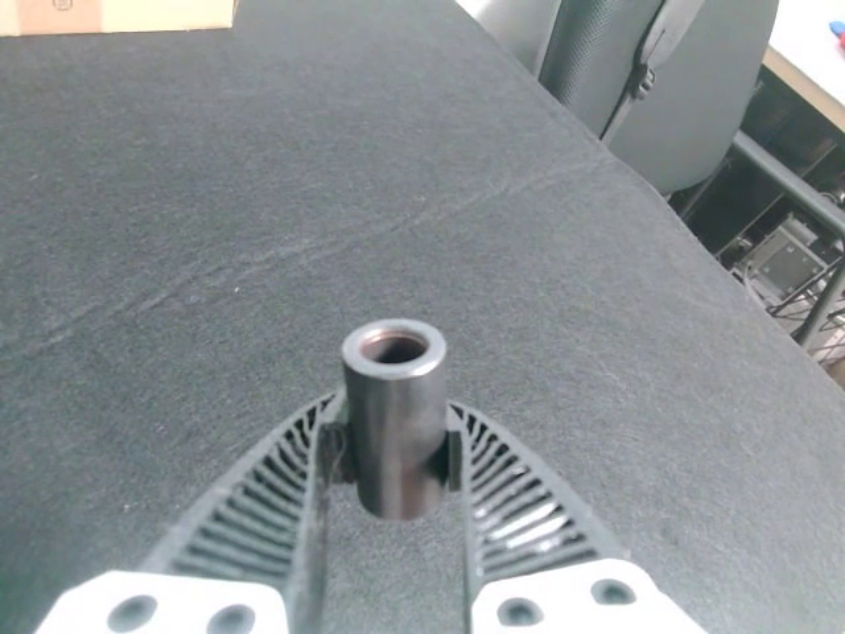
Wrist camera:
Looking at the dark grey metal sleeve seen at (x=395, y=395), how wide is it? 0.8 inches
What would a ruler say the dark grey metal sleeve seen at (x=395, y=395) is, lengthwise? 1.7 inches
How far away from the viewer does the dark grey metal sleeve seen at (x=395, y=395) sit? 4.4 inches
